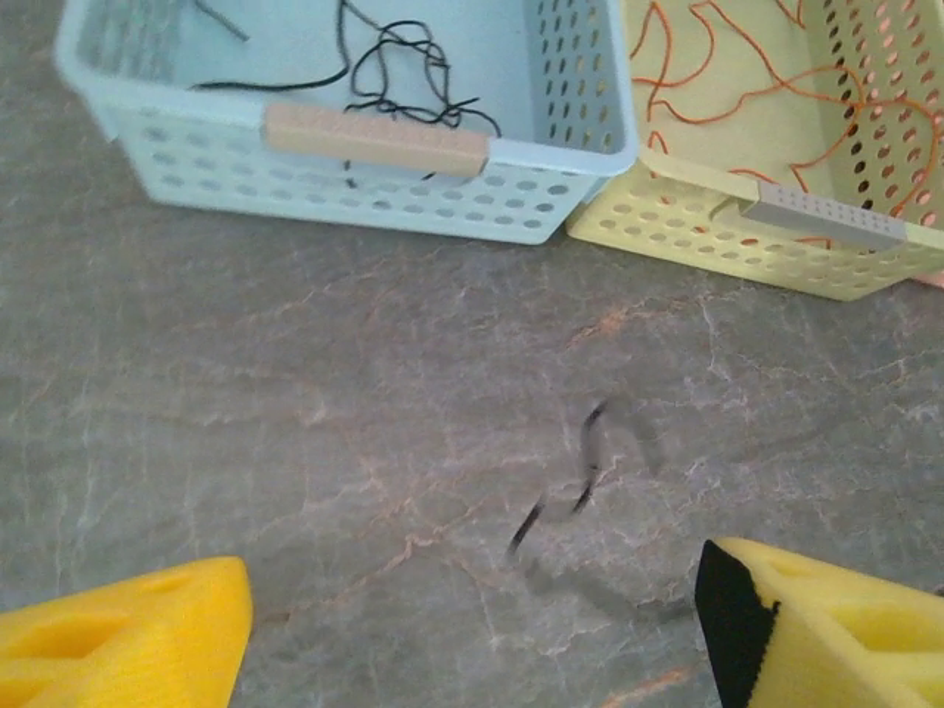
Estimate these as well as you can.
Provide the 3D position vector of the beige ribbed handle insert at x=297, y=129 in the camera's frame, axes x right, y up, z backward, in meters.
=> [-0.057, 0.077, -0.197]
